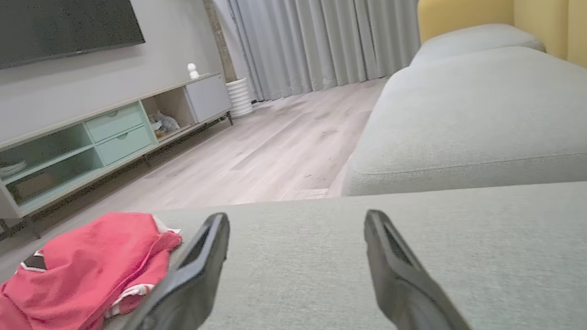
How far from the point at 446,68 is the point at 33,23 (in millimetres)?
2246

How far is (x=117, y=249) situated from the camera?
38.6 centimetres

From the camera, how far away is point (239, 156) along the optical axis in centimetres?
216.7

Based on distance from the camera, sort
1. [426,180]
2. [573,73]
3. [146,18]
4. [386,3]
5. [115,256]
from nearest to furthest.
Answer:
[115,256] → [426,180] → [573,73] → [146,18] → [386,3]

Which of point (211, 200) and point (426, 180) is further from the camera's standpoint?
point (211, 200)

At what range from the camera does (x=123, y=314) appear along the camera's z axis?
305 millimetres

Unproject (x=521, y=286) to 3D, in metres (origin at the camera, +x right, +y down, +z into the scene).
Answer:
(0.156, 0.083, 0.220)

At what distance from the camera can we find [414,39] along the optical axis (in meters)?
3.374

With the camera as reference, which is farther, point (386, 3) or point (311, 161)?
point (386, 3)

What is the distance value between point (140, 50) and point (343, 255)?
2961 mm

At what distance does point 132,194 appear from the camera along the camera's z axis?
2.001 m

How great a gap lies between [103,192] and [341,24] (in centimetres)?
273.0

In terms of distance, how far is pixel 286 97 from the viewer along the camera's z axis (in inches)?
160.45

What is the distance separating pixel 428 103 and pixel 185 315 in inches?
31.82

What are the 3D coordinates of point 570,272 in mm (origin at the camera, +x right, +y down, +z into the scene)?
(191, 74, 222)

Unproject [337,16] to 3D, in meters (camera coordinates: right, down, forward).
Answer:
(0.449, -1.496, 3.549)

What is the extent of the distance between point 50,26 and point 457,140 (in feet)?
7.996

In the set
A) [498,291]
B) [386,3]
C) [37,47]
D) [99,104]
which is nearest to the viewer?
[498,291]

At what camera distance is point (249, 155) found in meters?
2.138

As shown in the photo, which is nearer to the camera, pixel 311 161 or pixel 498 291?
pixel 498 291

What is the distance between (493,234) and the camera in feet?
0.927

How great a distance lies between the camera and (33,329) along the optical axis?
290 millimetres

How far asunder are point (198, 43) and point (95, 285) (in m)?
3.422
